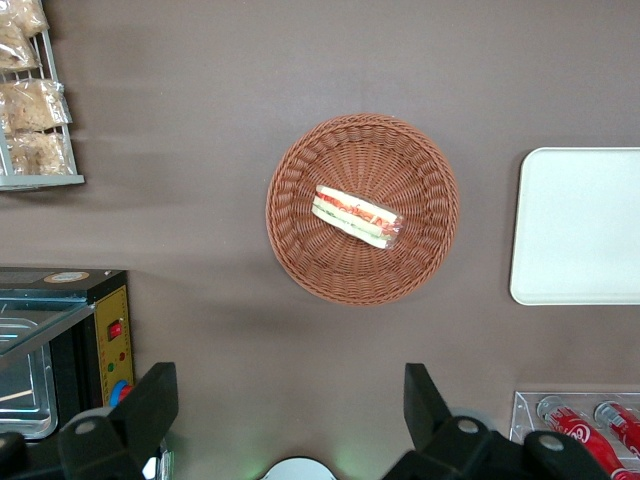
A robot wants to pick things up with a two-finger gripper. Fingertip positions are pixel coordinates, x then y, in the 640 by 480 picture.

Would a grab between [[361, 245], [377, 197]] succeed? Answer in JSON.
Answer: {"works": true}

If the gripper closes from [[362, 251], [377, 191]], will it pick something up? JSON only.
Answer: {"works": true}

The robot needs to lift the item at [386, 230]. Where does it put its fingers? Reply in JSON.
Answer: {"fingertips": [[345, 238], [362, 191]]}

